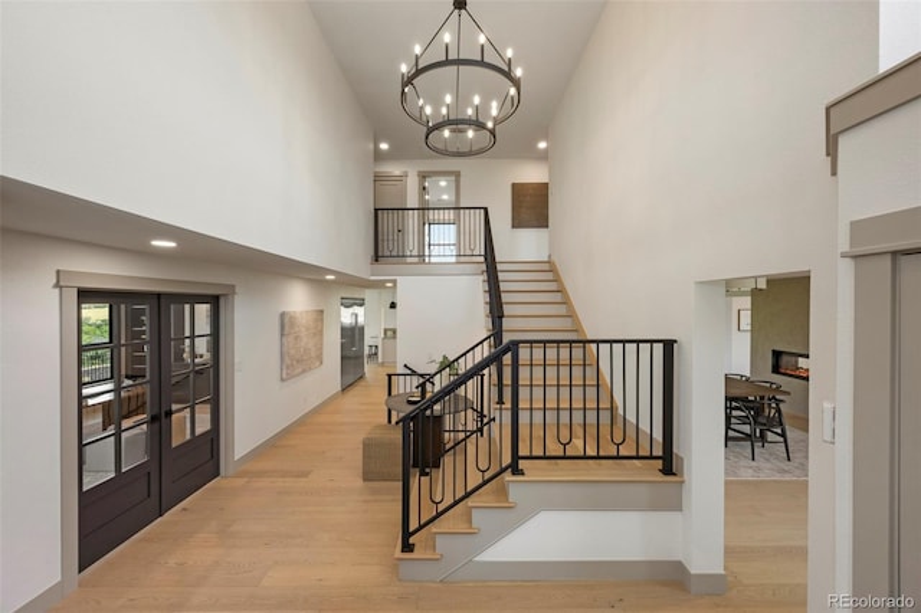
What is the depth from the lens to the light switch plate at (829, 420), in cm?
162.3
